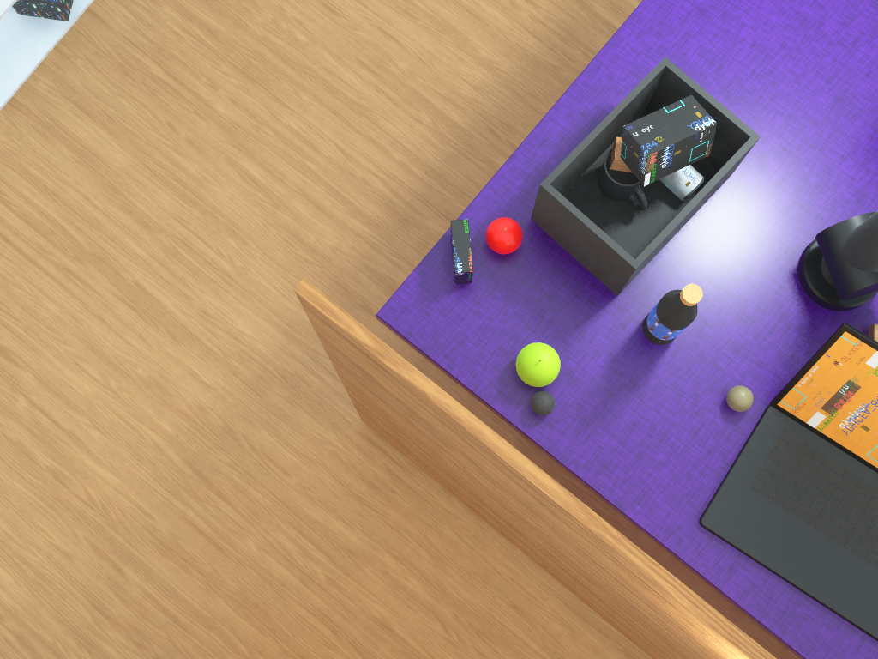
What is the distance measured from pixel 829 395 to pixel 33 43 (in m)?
2.132

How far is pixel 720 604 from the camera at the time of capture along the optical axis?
243.5cm

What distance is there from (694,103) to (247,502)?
4.596 ft

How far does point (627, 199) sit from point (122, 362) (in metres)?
1.343

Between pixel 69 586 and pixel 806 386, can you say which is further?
pixel 69 586

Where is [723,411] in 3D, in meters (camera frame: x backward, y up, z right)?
(-1.757, -0.136, 0.471)

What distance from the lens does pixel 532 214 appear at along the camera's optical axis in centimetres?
179.9

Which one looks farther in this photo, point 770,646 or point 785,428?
point 770,646

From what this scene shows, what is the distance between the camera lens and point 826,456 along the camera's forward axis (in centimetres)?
173.0

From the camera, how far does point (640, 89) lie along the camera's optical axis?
5.569ft

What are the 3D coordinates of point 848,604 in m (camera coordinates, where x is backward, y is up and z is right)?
(-1.679, -0.435, 0.649)

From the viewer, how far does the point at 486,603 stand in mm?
2435

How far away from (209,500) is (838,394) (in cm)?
145.3

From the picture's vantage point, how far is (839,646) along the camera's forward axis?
1677 millimetres

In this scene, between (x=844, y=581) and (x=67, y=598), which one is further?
(x=67, y=598)

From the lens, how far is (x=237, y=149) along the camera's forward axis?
2672 mm

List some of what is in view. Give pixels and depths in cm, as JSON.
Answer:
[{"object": "laptop", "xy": [814, 482], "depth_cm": 171.9}, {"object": "box", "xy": [461, 251], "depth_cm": 174.0}]

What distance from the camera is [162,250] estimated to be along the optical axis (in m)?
2.614
